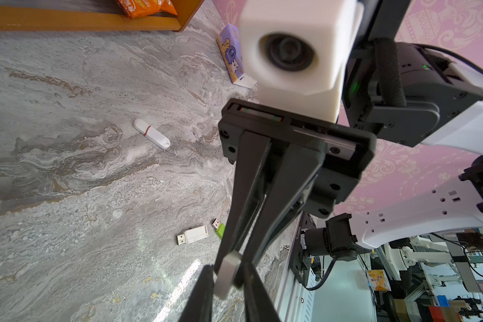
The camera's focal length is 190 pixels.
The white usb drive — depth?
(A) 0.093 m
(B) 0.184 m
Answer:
A
